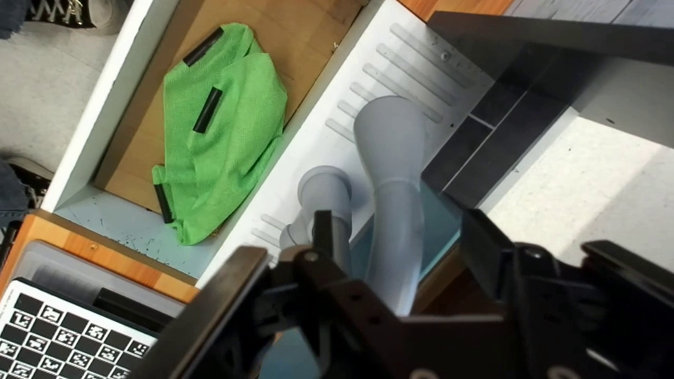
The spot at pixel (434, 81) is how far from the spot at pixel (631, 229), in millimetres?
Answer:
916 mm
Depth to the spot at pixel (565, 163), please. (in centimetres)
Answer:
86.0 cm
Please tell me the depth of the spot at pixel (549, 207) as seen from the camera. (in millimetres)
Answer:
902 mm
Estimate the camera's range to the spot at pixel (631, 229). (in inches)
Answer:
37.2 in
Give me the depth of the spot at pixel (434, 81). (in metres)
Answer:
0.318 m
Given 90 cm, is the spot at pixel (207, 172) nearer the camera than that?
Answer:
Yes
